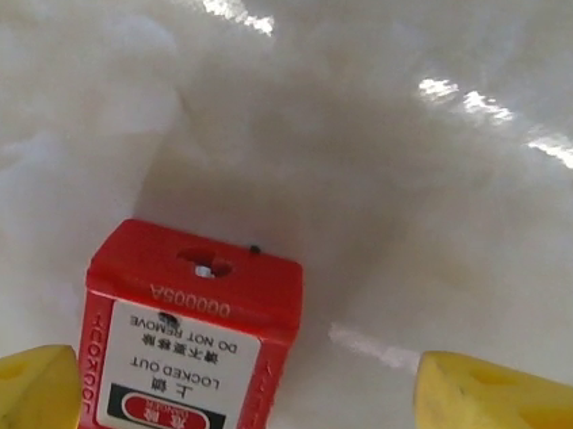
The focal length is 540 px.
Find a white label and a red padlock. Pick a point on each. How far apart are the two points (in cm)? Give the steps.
White label: pixel (178, 372), depth ≈ 9.8 cm
Red padlock: pixel (193, 315), depth ≈ 9.3 cm
Gap in the image plane ≈ 1.2 cm
Depth gap = 9.8 - 9.3 = 0.5 cm
Straight-line distance = √(gap in the image plane² + depth gap²) = √(1.2² + 0.5²) = 1.3 cm
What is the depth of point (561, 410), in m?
0.072
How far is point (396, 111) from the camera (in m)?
0.097
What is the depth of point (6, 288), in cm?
12.3
